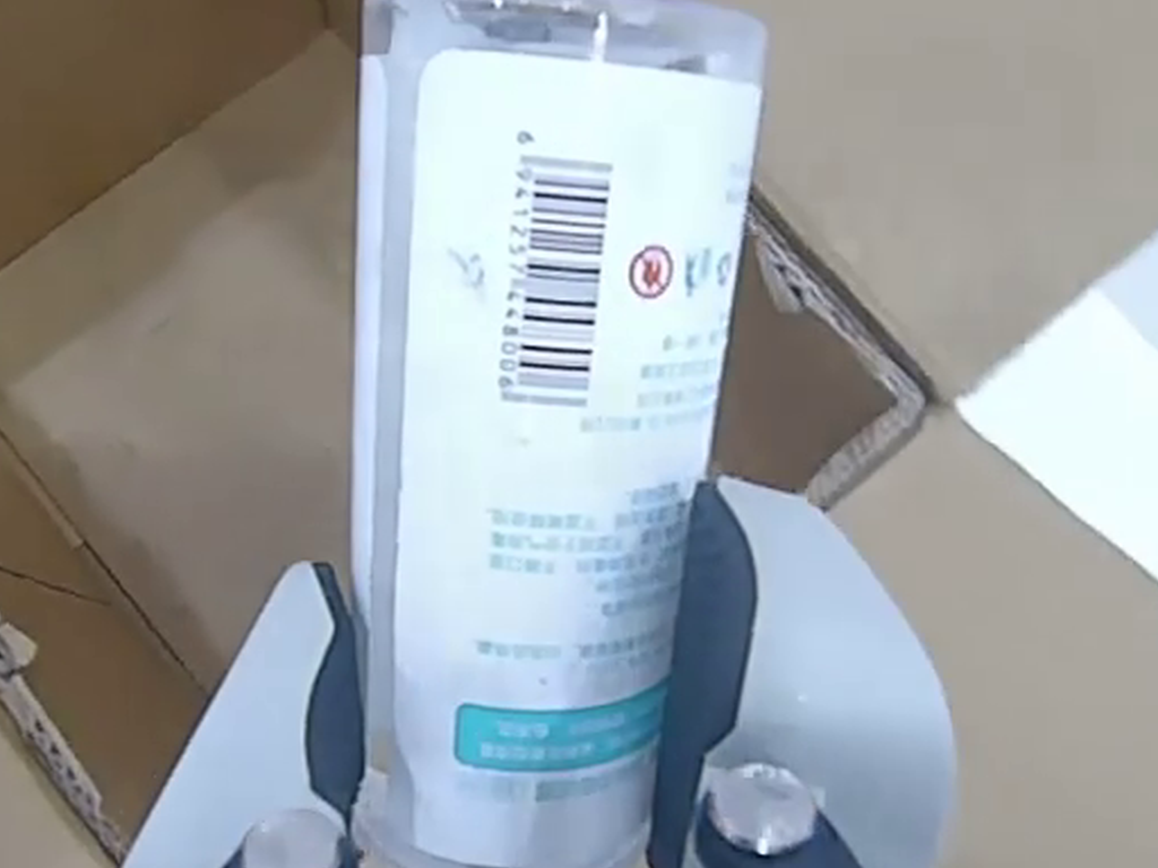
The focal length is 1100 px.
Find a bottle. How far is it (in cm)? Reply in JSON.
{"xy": [555, 148], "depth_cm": 9.3}
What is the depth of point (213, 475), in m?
0.437
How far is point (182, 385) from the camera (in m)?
0.443
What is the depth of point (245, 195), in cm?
45.7
